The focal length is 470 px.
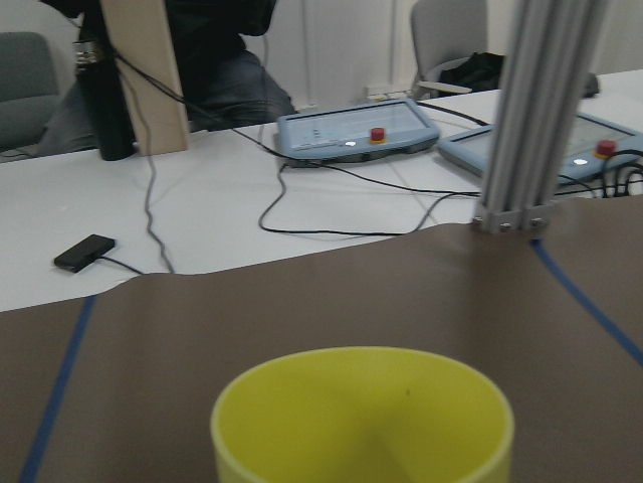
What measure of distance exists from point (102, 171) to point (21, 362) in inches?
23.46

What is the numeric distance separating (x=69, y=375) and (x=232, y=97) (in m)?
0.835

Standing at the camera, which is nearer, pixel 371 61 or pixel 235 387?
pixel 235 387

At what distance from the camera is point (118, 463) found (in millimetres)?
287

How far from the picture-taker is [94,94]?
836 millimetres

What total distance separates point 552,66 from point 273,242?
40.6 cm

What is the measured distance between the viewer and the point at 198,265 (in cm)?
62.3

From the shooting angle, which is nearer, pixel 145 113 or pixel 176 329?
pixel 176 329

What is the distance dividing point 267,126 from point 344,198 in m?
0.357

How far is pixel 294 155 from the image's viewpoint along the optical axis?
0.818 metres

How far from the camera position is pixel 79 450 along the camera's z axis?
0.296 m

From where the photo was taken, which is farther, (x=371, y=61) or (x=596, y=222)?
(x=371, y=61)

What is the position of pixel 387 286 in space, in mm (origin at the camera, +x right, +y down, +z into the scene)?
(56, 37, 401)

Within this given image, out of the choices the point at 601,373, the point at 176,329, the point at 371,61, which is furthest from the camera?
the point at 371,61

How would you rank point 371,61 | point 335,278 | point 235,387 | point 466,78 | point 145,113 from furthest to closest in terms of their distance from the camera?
point 371,61, point 466,78, point 145,113, point 335,278, point 235,387

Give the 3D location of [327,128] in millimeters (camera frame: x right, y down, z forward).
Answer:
(10, -221, 894)

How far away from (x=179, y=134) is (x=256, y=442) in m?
0.868

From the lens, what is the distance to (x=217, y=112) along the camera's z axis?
1059mm

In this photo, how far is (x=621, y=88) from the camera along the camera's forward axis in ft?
3.417

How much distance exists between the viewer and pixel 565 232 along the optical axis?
44.5 centimetres

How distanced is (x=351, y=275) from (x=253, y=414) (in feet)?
0.973

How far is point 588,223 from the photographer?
0.455 metres

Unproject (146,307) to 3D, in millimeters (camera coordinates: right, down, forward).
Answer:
(-152, 56, 405)
